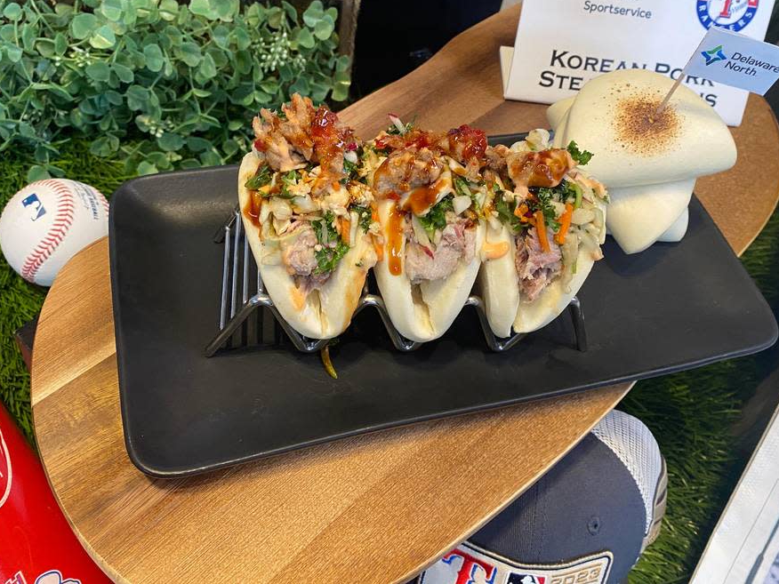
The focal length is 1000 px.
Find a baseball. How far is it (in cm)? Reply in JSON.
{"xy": [50, 227], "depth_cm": 62.7}
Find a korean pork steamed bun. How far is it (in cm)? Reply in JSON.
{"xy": [645, 150], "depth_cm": 57.3}
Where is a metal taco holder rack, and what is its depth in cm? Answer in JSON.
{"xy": [256, 299], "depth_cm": 50.1}
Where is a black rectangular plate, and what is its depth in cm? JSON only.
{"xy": [373, 374], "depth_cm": 52.6}
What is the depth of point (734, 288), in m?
0.593
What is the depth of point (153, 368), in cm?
50.4
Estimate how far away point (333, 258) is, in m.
0.481
